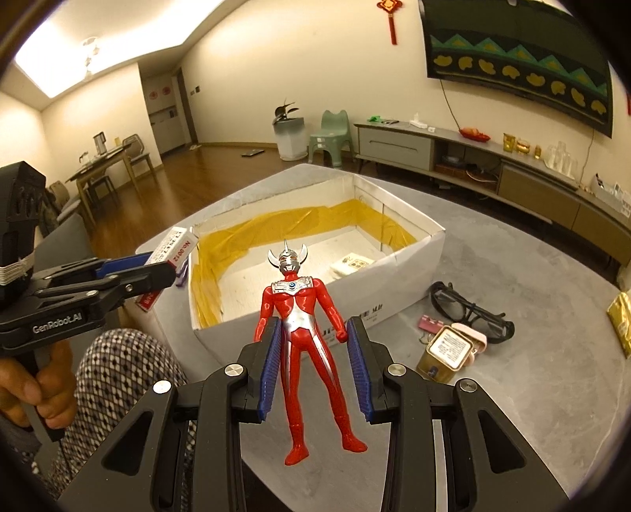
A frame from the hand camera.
**Question:** Is the point at column 362, row 222 or is the point at column 504, row 168 the farther one from the camera? Answer in JSON.
**Answer:** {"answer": "point at column 504, row 168"}

**Question:** Is the point at column 140, row 389 or is the point at column 182, row 89 the farther one from the camera? Answer in JSON.
**Answer:** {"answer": "point at column 182, row 89"}

**Question:** Is the point at column 277, row 300 or is the point at column 299, row 242 the farther one from the camera? Answer in JSON.
**Answer:** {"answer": "point at column 299, row 242"}

**Question:** How far is the point at column 182, row 89 to the point at column 277, row 300? Measure in mm. Answer in JSON.
**Answer:** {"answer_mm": 6108}

